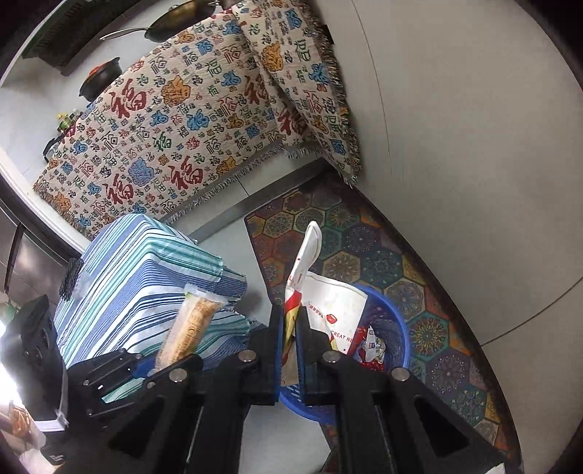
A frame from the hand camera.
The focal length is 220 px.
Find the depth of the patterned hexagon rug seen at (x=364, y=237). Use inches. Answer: Its depth is about 28.9 in.
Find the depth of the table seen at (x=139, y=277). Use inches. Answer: That's 12.1 in.
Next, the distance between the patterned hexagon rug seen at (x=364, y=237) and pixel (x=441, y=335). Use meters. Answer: Estimated: 0.411 m.
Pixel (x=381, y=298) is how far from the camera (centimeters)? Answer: Estimated at 35.9 cm.
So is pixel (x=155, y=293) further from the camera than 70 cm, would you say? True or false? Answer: False.
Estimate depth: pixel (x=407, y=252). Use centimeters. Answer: It's 64.3 cm away.
